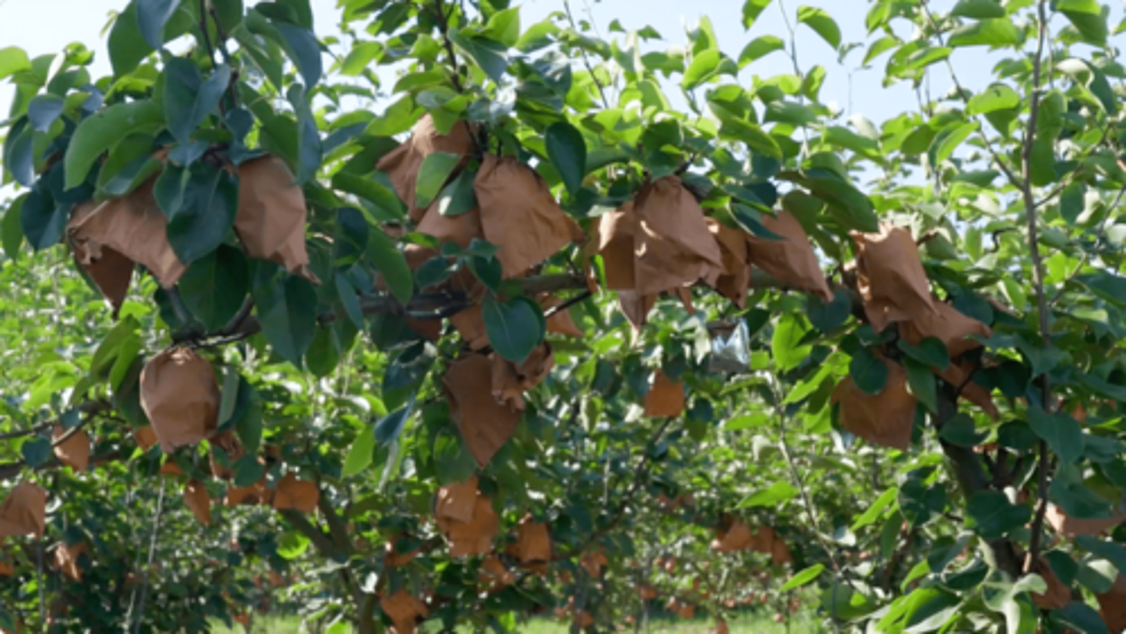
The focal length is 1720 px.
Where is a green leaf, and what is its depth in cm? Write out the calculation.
Pixel: (285, 310)
Edges: (269, 262), (298, 366)
Span in the image = √((298 - 269)² + (366 - 262)²) = 108 px
True span ≈ 13.8 cm
Depth = focal length · true span / span in the image = 1720 · 13.8 / 108 = 219.8 cm
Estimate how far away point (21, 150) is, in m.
2.207
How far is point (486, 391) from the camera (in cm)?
269.4
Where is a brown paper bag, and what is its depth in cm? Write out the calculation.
Pixel: (274, 215)
Edges: (256, 159), (294, 274)
Span in the image = √((294 - 256)² + (274 - 159)²) = 121 px
True span ≈ 14.3 cm
Depth = focal length · true span / span in the image = 1720 · 14.3 / 121 = 203.3 cm
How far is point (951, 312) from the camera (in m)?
2.689
